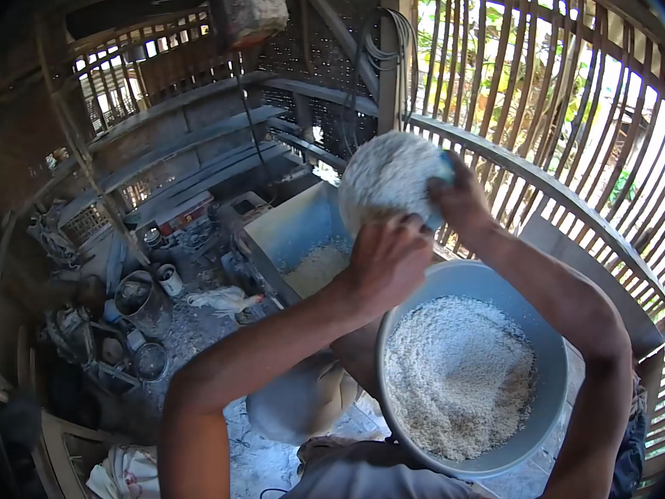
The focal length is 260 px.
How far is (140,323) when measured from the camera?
3.965 ft

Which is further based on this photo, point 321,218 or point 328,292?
point 321,218

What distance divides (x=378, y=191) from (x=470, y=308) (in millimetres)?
422

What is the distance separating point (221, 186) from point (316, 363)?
84.04 inches

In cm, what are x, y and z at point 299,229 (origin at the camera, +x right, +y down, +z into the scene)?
(-7.3, -4.4, 57.7)

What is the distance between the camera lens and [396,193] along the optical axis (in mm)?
315

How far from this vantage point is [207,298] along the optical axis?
1296 millimetres

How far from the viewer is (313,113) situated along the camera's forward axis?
139.1 cm

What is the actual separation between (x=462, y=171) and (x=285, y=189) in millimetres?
1252

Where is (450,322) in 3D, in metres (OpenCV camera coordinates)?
(0.277, 0.171, 0.546)

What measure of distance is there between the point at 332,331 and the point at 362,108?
106.6 cm

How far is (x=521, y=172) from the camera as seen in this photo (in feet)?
2.25

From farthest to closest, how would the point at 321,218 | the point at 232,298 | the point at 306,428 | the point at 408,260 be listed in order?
the point at 232,298
the point at 306,428
the point at 321,218
the point at 408,260

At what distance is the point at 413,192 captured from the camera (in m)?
0.32

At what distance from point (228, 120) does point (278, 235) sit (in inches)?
58.17

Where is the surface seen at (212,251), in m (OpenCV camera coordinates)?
(-0.928, 0.015, 1.864)

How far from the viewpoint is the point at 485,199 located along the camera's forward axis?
0.26 m

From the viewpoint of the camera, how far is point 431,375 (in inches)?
18.37

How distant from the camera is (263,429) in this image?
864mm

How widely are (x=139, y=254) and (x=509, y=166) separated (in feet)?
6.48

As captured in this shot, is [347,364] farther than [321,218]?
No

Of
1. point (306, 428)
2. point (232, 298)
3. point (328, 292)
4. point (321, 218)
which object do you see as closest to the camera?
point (328, 292)

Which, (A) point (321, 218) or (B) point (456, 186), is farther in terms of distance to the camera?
(A) point (321, 218)
